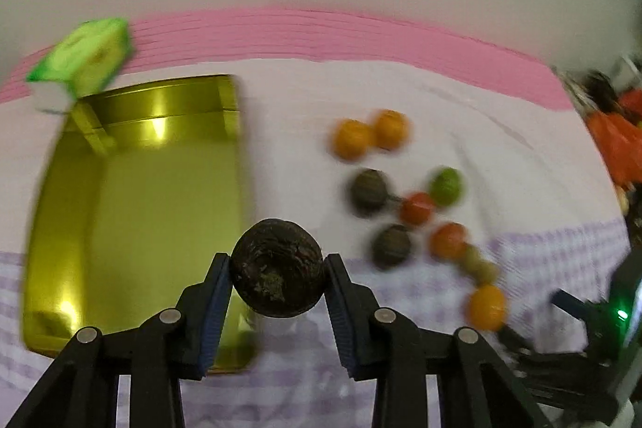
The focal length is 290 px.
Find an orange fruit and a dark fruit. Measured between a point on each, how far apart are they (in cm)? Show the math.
Orange fruit: pixel (486, 310), depth ≈ 16.9 cm
Dark fruit: pixel (278, 275), depth ≈ 10.7 cm
Offset across the image ≈ 17.6 cm
Depth offset = 16.9 - 10.7 = 6.2 cm
Total distance = √(offset across the image² + depth offset²) = √(17.6² + 6.2²) = 18.7 cm
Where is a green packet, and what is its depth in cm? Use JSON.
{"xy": [81, 65], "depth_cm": 25.0}
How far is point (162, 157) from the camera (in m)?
0.253
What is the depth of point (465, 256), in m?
0.199
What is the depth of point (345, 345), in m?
0.077
